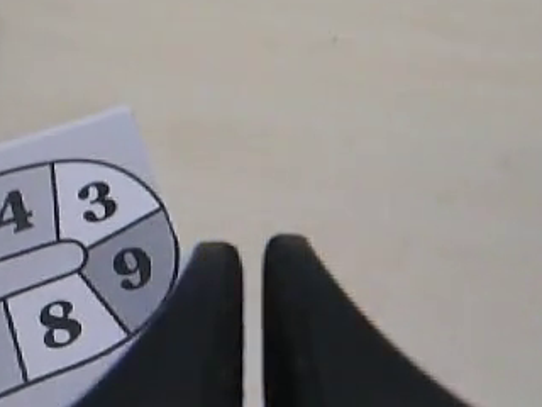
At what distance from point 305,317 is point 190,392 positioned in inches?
0.76

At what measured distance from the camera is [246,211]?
464 mm

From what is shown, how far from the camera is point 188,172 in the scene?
46.9cm

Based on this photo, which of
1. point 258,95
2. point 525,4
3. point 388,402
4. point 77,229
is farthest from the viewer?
point 525,4

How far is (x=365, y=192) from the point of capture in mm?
476

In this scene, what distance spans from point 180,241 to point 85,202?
5.7 centimetres

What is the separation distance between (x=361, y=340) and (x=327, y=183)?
388mm

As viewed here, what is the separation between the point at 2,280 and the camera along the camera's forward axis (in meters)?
0.435

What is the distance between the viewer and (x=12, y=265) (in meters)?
0.439

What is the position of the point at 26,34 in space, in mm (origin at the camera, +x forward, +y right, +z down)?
(491, -148, -102)

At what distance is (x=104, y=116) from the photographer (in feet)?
1.560

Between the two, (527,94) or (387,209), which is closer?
(387,209)

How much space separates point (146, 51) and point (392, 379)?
1.433 feet

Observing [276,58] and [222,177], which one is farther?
[276,58]

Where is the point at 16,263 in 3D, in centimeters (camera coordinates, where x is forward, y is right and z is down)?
(44.0, -13.4, 3.2)

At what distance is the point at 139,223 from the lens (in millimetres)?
455

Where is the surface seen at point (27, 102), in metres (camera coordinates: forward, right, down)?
(0.474, -0.141, -0.058)

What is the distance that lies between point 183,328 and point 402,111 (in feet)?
1.385

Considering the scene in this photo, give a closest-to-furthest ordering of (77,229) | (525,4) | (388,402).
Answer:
1. (388,402)
2. (77,229)
3. (525,4)

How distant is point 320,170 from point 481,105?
0.109 metres

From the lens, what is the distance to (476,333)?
45.3 cm

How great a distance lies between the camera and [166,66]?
19.40 inches
